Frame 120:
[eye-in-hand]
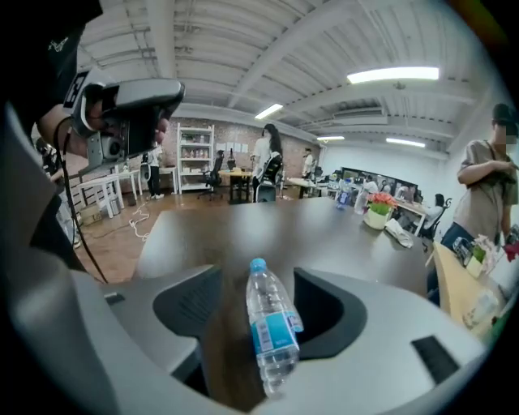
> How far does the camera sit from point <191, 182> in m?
3.68
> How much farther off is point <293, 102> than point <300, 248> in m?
2.68
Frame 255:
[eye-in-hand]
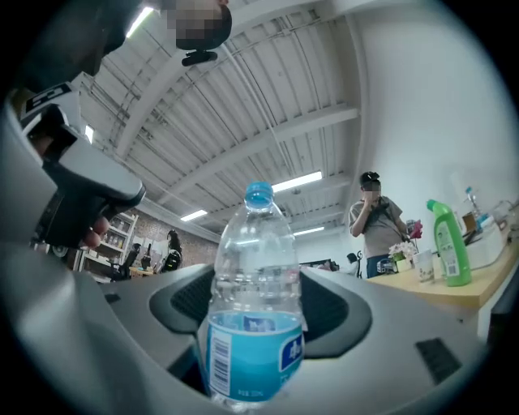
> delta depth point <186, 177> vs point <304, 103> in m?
1.17
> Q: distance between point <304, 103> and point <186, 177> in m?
2.94
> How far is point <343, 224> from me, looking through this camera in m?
4.58
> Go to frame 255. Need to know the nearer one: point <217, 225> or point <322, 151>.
point <322, 151>
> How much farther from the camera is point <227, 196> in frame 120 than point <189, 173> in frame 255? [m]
0.56
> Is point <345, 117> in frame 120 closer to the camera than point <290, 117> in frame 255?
no
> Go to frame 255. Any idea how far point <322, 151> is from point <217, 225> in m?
4.68
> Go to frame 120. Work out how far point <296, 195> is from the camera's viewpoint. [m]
4.73
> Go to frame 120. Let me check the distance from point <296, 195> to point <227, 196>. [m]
2.76
